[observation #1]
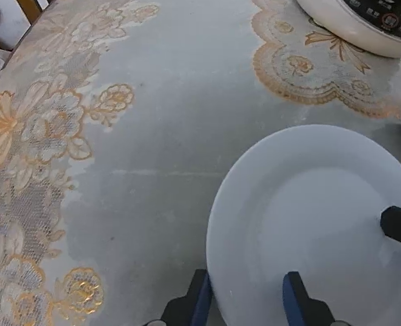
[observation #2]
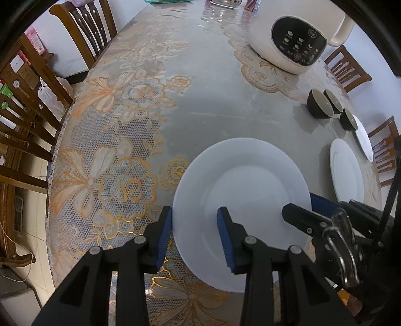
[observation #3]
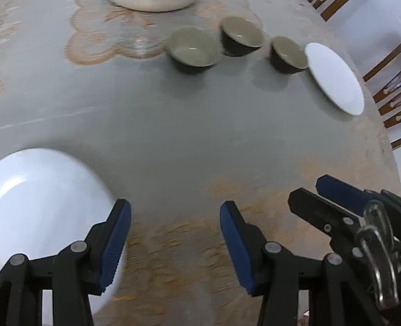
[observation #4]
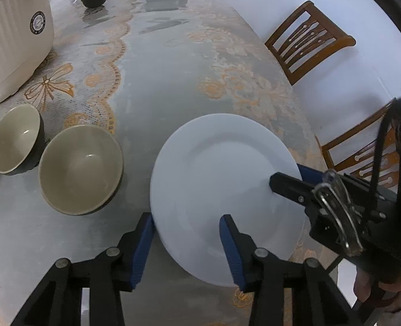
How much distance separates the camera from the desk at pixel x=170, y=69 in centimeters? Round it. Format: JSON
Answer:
{"answer_cm": 18}
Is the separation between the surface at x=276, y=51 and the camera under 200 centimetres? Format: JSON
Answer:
{"answer": true}
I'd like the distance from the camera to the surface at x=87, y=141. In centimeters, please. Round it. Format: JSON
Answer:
{"answer_cm": 10}
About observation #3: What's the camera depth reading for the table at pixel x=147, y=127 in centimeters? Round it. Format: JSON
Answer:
{"answer_cm": 20}
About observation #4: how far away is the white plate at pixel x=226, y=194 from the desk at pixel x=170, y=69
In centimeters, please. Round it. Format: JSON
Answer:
{"answer_cm": 15}
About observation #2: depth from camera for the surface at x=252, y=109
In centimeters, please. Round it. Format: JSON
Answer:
{"answer_cm": 18}
